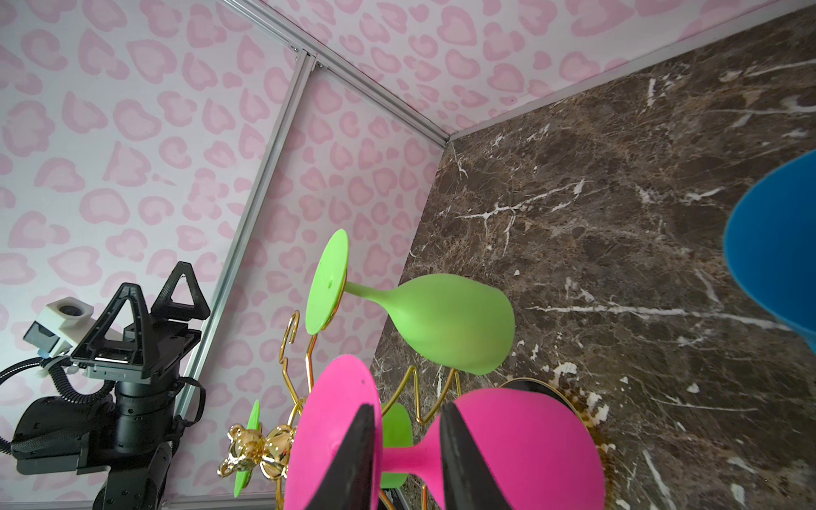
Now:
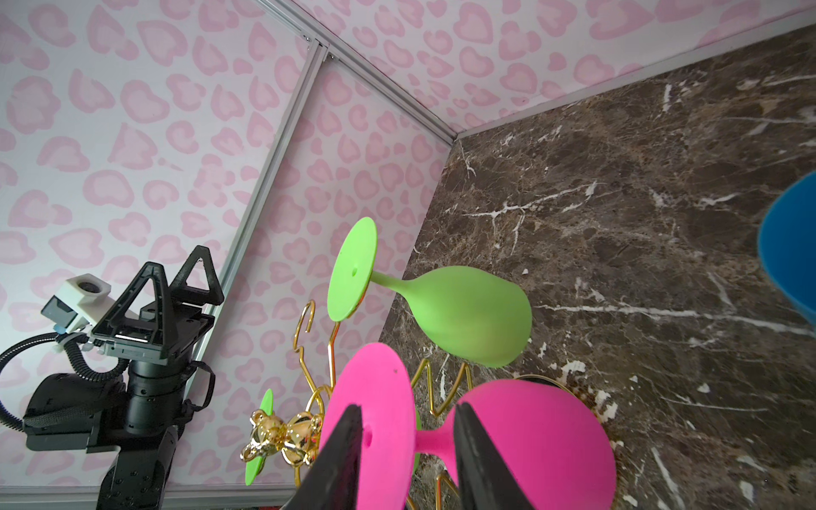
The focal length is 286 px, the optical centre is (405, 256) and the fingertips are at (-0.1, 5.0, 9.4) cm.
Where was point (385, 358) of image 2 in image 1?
[353, 371]
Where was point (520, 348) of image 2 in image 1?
[506, 353]
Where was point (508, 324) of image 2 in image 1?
[489, 331]
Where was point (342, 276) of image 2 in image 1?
[319, 288]
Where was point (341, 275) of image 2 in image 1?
[318, 287]
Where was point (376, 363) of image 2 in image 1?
[344, 376]
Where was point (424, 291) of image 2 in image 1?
[403, 300]
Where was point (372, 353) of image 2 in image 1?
[340, 366]
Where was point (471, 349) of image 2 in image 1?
[452, 357]
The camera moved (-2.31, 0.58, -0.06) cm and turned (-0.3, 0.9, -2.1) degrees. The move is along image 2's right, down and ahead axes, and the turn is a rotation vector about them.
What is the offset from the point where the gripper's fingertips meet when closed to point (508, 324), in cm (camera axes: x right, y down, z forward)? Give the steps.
In image 1: (489, 331)
Lens distortion: small
Corrected for the turn = (489, 331) rotated by (0.3, -0.9, 2.1) degrees = (481, 332)
Parallax in x = 481 − 508 = -27 px
Pixels from centre = 481 − 405 = 76 px
Depth = (focal length × move right − pixels from centre × move ahead) / parallax = (286 × (-2.31) − 76 × (-0.06)) / (-27) = (-660.66 − (-4.56)) / (-27) = -656.1 / (-27) = 24.3 cm
Right of the camera ≈ 8.7 cm
Down from the camera ≈ 5.4 cm
Offset = (right, down, depth) − fingertips = (8.7, 5.4, 24.3) − (-0.1, 5.0, 9.4) = (8.8, 0.4, 14.9) cm
Between the fingers? no
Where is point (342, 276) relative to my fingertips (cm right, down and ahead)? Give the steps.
In image 1: (319, 288)
Lens distortion: small
Corrected for the turn = (319, 288) rotated by (0.3, -0.9, 2.1) degrees = (313, 283)
Parallax in x = 313 − 342 = -29 px
Pixels from centre = 313 − 405 = -92 px
Depth = (focal length × move right − pixels from centre × move ahead) / parallax = (286 × (-2.31) − (-92) × (-0.06)) / (-29) = (-660.66 − 5.52) / (-29) = -666.18 / (-29) = 23.0 cm
Right of the camera = (x − centre x) × depth / focal length = (342 − 405) × 23.0 / 286 = -5.1 cm
Down from the camera = (y − centre y) × depth / focal length = (276 − 256) × 23.0 / 286 = 1.6 cm
Offset = (right, down, depth) − fingertips = (-5.1, 1.6, 23.0) − (-0.1, 5.0, 9.4) = (-5.0, -3.4, 13.6) cm
Between the fingers? no
